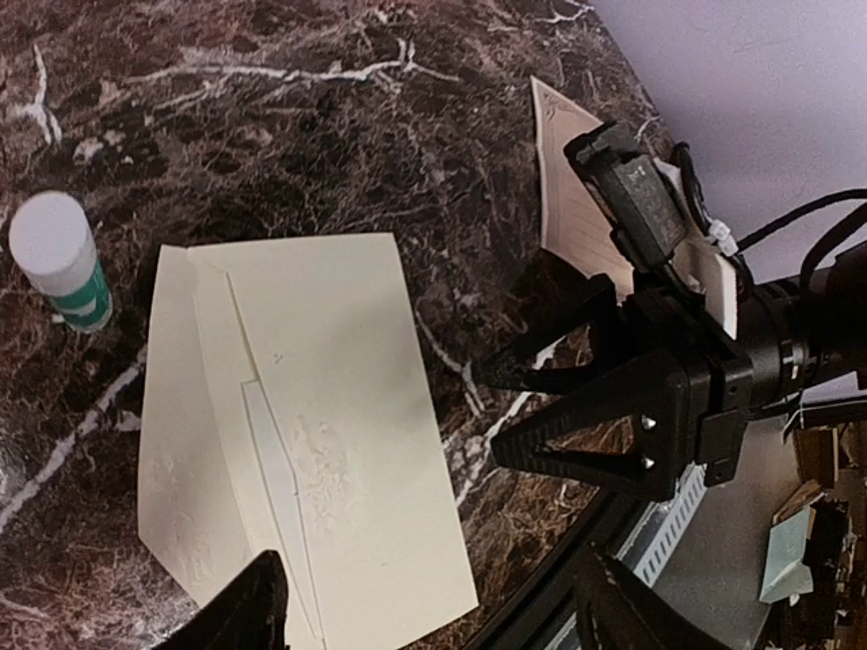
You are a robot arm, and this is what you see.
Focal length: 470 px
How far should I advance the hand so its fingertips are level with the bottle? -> The bottle is 29 millimetres ahead.
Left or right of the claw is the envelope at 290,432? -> Left, I think.
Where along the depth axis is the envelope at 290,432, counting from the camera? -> It's about 203 millimetres away.
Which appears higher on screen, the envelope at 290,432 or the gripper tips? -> In the frame, the envelope at 290,432 appears higher than the gripper tips.
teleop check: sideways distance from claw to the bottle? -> For the bottle: 97 millimetres left.
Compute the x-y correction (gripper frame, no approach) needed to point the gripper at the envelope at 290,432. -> Move 63 millimetres left and 39 millimetres down.
